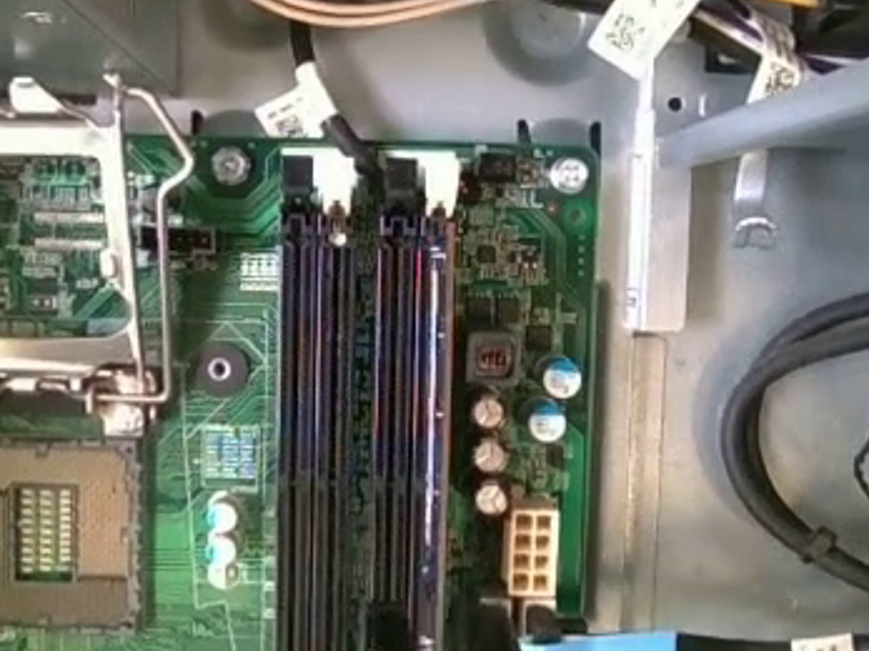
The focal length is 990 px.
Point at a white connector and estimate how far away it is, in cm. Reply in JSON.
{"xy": [527, 549], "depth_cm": 20.7}
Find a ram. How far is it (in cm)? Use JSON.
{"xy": [434, 466], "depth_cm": 20.0}
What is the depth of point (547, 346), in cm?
21.4
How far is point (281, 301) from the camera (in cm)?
20.7
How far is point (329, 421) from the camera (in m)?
0.209
